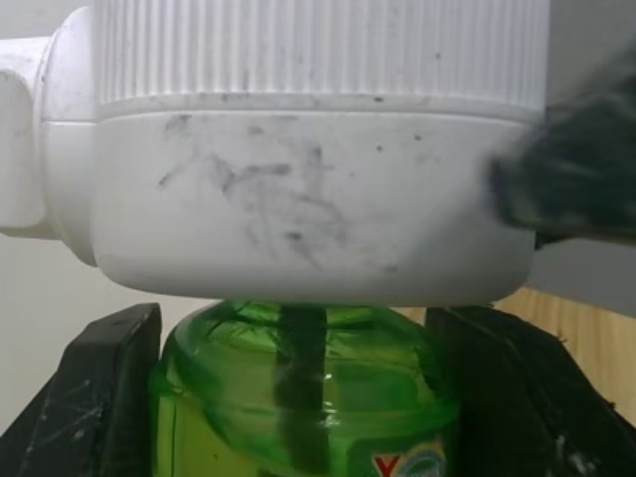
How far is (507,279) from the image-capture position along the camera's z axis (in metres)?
0.067

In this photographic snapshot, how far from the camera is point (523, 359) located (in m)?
0.074

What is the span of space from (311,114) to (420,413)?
0.120 feet

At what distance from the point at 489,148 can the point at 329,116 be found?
0.016 m

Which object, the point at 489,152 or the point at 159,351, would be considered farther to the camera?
the point at 159,351

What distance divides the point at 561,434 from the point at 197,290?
39 millimetres

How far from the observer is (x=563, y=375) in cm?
7.2

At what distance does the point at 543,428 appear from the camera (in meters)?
0.066

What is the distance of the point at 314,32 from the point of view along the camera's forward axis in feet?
0.190

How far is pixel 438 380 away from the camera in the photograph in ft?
0.252

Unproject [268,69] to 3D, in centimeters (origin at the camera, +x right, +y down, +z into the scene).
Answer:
(-0.5, -1.5, 5.8)

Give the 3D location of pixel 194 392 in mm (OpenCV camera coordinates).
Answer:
(-14, 18, 70)

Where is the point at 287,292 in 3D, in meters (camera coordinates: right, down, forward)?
(-0.003, 0.005, 0.061)

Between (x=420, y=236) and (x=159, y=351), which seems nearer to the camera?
(x=420, y=236)

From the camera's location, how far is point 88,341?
76 millimetres

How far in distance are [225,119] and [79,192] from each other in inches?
0.81

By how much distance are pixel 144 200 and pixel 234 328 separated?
0.020 meters

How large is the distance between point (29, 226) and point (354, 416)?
0.164 feet

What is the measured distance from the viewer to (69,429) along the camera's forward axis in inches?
2.42

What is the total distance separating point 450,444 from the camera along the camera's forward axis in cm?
7.6
